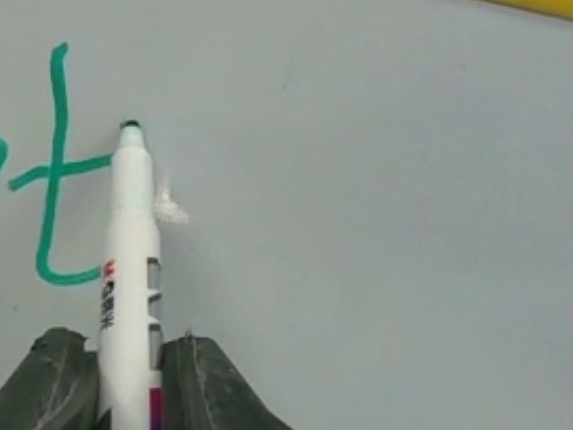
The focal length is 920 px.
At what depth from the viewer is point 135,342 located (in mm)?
132

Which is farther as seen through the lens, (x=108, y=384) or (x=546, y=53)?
(x=546, y=53)

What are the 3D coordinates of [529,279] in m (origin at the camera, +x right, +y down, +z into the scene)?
(0.047, 0.013, 0.189)

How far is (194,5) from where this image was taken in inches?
6.91

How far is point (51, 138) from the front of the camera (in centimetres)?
18.6

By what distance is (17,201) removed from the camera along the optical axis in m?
0.191

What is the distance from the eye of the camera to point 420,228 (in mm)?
187

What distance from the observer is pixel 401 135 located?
0.181 meters

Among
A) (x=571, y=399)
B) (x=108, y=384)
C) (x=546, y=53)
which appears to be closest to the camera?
(x=108, y=384)

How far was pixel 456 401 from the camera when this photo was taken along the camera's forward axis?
198mm

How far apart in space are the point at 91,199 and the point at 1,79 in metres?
0.031

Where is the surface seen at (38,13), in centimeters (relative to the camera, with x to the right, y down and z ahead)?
(-4.9, -4.0, 17.7)

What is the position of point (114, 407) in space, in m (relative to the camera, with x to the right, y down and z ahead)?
(-0.023, 0.026, 0.121)

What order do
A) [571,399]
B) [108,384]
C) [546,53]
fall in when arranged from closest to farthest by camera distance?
[108,384], [546,53], [571,399]

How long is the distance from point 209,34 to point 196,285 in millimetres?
51

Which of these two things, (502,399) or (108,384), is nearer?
(108,384)

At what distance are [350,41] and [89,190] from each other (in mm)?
61

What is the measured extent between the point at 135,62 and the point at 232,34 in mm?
20

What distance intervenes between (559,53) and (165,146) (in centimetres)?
7.5

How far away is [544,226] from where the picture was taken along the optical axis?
18.5 cm

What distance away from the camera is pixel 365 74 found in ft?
0.584

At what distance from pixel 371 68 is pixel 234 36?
27mm

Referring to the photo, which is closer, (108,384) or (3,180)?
(108,384)
